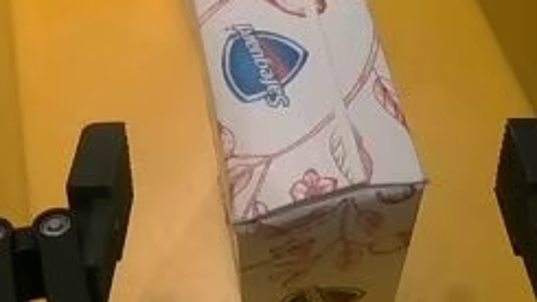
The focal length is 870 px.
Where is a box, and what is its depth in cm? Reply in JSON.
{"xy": [318, 163], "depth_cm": 14.8}
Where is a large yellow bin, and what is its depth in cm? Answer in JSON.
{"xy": [47, 18], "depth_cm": 29.7}
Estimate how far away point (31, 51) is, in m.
0.290
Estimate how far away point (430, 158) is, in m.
0.263
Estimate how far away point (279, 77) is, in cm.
15.8
